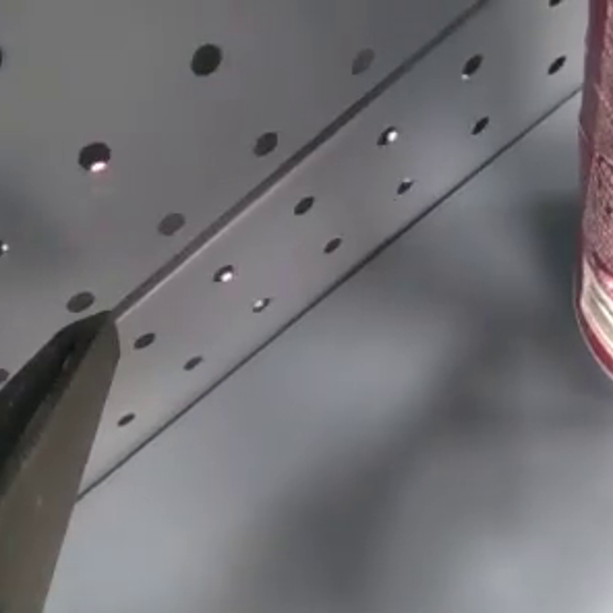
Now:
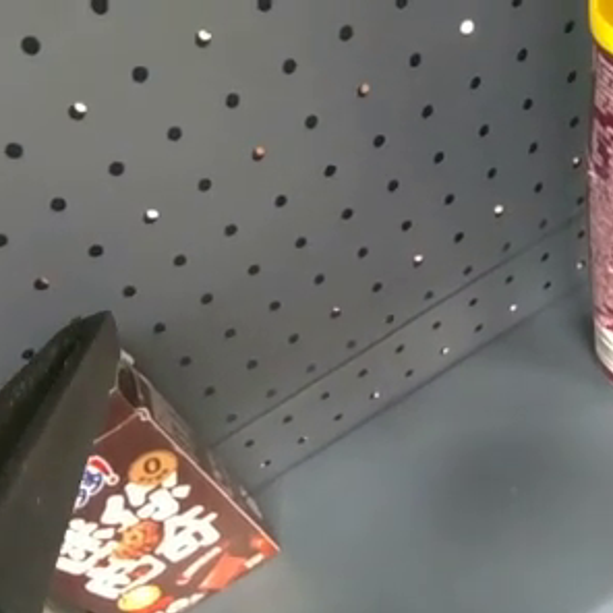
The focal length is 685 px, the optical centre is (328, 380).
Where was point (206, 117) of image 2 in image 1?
out of view
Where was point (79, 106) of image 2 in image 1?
out of view
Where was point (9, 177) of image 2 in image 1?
out of view
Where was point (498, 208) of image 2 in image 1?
out of view
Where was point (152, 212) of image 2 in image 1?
out of view
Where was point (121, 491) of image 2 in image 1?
out of view
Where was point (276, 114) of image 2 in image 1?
out of view
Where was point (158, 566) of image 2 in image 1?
out of view
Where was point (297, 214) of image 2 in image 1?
out of view
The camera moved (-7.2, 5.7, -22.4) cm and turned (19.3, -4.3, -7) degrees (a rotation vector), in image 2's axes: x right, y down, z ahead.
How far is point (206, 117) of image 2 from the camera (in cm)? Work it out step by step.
Same point in image 1: out of view, so can't triangulate
Depth ≈ 25.8 cm
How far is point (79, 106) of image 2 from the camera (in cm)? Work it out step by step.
Same point in image 1: out of view, so can't triangulate
Depth ≈ 23.8 cm
